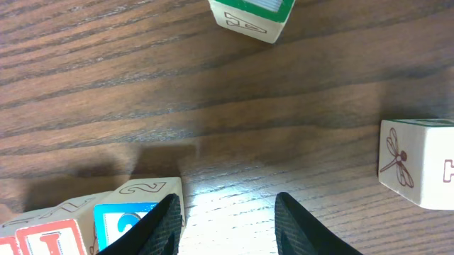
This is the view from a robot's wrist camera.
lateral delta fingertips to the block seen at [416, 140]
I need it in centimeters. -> Just about 7.2 cm right.
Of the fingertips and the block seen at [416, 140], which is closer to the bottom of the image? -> The fingertips are nearer the bottom of the image than the block seen at [416, 140].
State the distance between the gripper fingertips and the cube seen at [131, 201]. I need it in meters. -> Roughly 0.038 m.
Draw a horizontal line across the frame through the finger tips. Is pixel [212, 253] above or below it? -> Pixel [212, 253] appears below the finger tips in the frame.
